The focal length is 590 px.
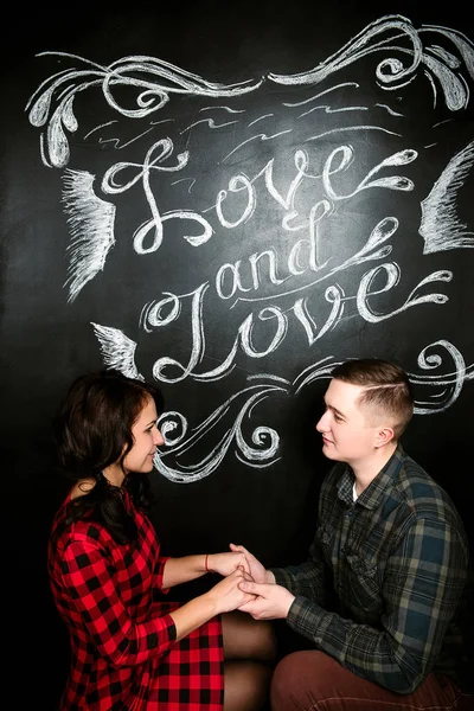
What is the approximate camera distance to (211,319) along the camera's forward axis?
8.46 ft

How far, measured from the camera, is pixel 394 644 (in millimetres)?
1692

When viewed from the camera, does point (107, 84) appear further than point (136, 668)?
Yes

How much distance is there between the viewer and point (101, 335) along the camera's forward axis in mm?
2605

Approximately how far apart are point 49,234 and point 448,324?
1.76 metres

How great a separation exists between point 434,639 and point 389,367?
819 millimetres

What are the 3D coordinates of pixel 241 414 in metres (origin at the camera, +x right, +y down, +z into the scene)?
(0.02, 0.26, 2.62)

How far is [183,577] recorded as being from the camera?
2164mm

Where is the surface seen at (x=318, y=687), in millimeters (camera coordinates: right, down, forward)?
(241, 987, 1766)

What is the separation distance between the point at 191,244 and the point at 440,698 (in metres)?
1.87

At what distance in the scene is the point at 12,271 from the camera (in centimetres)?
261

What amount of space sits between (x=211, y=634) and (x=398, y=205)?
1820 mm

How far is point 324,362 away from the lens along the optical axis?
8.43 ft

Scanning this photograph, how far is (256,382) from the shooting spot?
260 centimetres

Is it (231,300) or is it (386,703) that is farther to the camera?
(231,300)

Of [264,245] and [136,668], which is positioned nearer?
[136,668]

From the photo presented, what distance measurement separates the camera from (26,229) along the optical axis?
2600 millimetres

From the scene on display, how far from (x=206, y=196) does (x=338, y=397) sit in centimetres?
110

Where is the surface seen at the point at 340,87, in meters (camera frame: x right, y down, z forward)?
(0.43, -1.12, 2.49)

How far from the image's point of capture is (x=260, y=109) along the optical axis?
252 centimetres

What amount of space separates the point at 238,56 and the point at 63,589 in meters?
2.16
